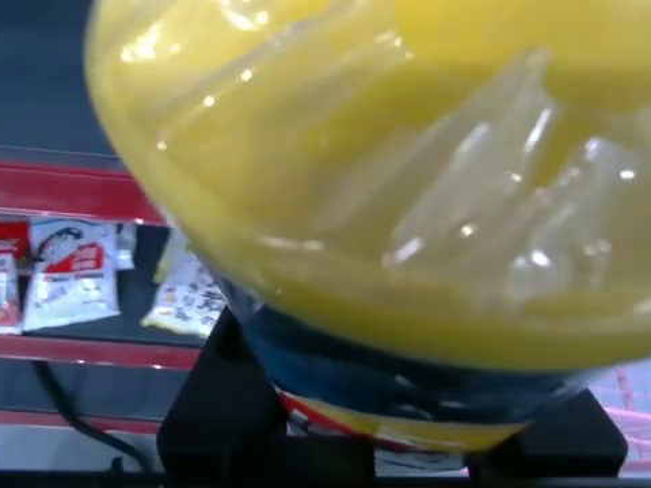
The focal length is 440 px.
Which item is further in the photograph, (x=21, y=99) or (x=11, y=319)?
(x=11, y=319)

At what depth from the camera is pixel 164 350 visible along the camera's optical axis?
2.190ft

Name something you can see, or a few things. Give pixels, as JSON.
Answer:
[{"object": "yellow lid", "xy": [440, 176]}]

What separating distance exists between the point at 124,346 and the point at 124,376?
1.378ft

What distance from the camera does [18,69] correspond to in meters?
0.349

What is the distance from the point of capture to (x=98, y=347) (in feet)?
2.191

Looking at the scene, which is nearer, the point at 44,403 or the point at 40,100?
the point at 40,100

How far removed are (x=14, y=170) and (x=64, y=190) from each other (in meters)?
0.034

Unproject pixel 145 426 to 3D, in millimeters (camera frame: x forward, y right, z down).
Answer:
(982, -396, 403)

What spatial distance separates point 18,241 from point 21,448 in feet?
1.952

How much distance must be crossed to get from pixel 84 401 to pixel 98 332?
1.457 feet

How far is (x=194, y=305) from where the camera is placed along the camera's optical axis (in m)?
0.668

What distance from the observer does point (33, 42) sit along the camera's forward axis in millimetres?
367

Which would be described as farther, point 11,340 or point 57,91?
point 11,340

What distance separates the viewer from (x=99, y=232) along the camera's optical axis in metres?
0.694

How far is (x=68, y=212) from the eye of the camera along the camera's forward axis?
12.58 inches

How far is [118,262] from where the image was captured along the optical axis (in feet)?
2.270

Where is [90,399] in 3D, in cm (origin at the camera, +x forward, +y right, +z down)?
(99.9, -52.7, 34.9)
